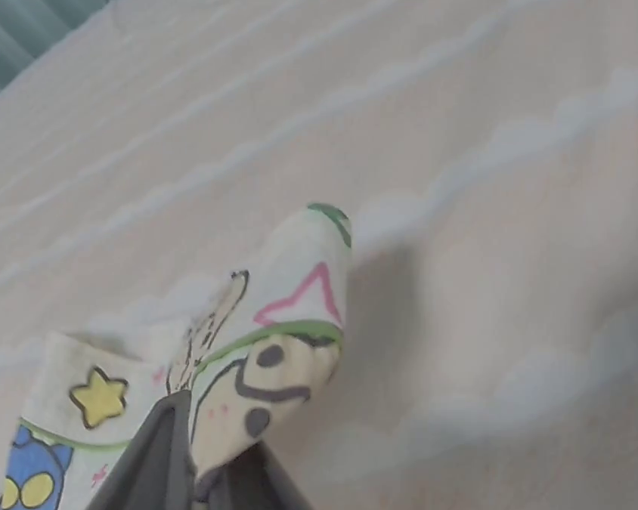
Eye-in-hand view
real distance point (480, 264) to point (526, 4)	0.15 meters
3D dist point (434, 501) to point (327, 149)	0.14 meters
z offset point (327, 149) from point (411, 231)	0.04 meters
point (388, 279) camera depth	0.13 meters
greater camera distance (point (526, 4), point (434, 501))	point (526, 4)
straight-line distance point (388, 279) to point (513, 127)	0.08 meters
viewer distance to point (513, 127)	0.15 meters
